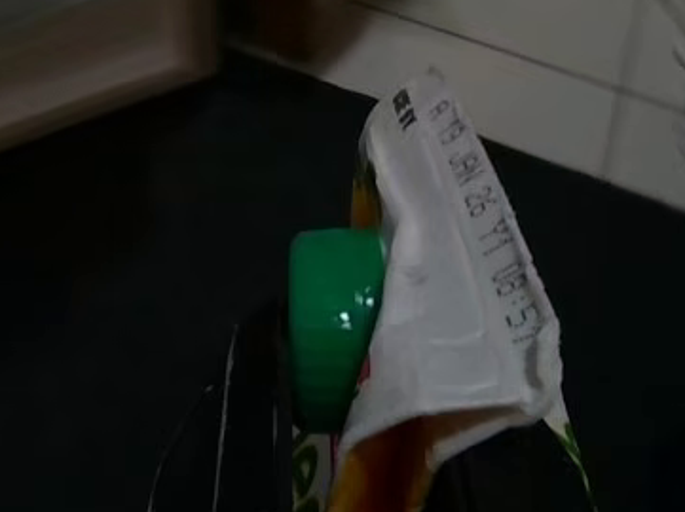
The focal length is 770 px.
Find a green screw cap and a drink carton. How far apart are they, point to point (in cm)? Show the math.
Green screw cap: at (334, 315), depth ≈ 8.9 cm
Drink carton: at (448, 325), depth ≈ 7.4 cm
Offset across the image ≈ 1.0 cm
Depth offset = 8.9 - 7.4 = 1.5 cm
Distance = sqrt(offset across the image^2 + depth offset^2) = sqrt(1.0^2 + 1.5^2) = 1.8 cm
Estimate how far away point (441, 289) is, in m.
0.078
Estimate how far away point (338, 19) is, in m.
0.852
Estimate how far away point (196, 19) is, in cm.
68.7
